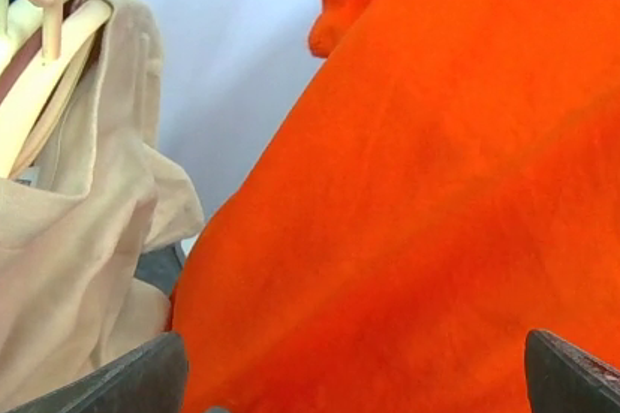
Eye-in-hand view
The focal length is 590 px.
Forward gap along the tool axis between gripper tips and the orange t-shirt at (526, 145) (centimeters)?

12.5

How much do the fingers need to go left or right to get in line with the orange t-shirt at (526, 145) (centimeters)?

7.7 right

